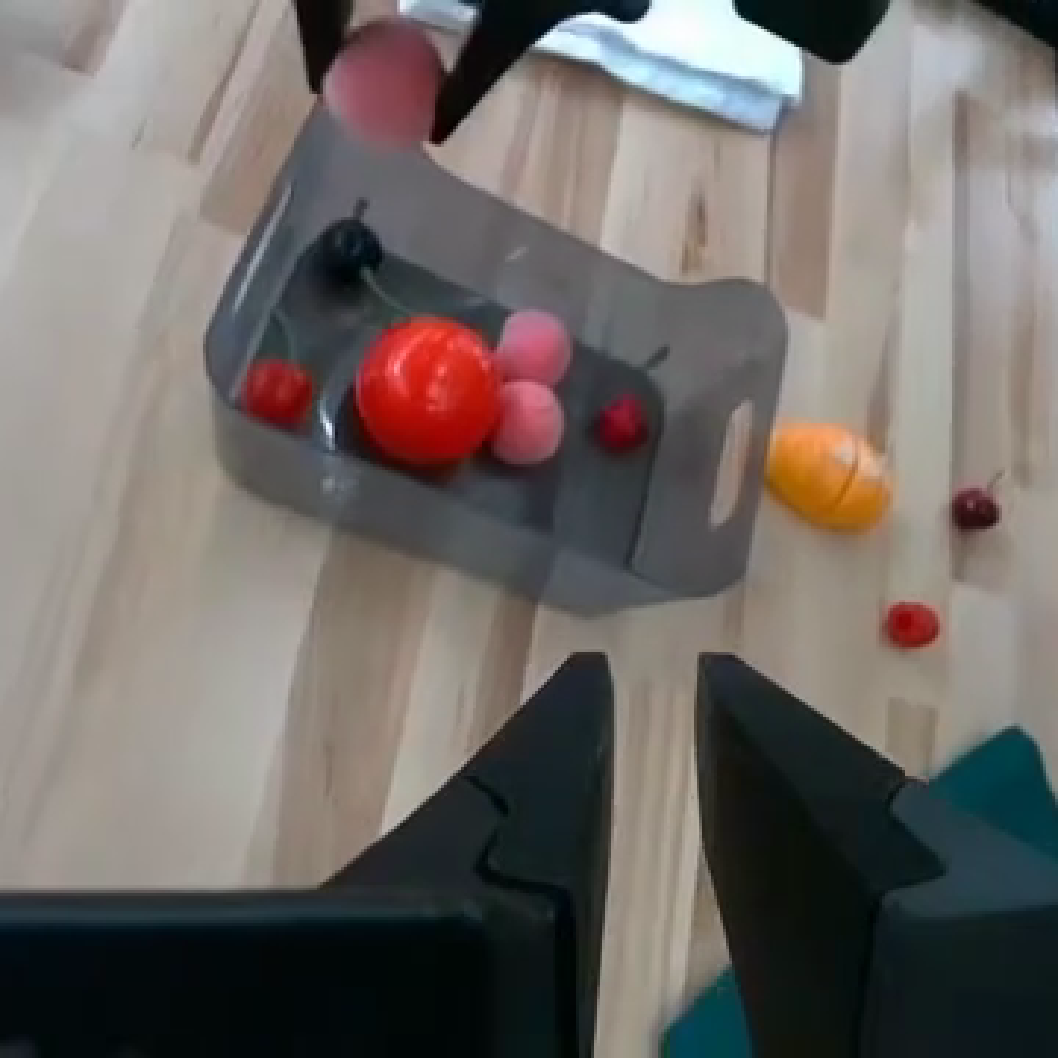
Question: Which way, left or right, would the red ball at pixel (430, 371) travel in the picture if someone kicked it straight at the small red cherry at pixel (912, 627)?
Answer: right

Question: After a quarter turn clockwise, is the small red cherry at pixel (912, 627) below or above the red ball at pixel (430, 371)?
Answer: below

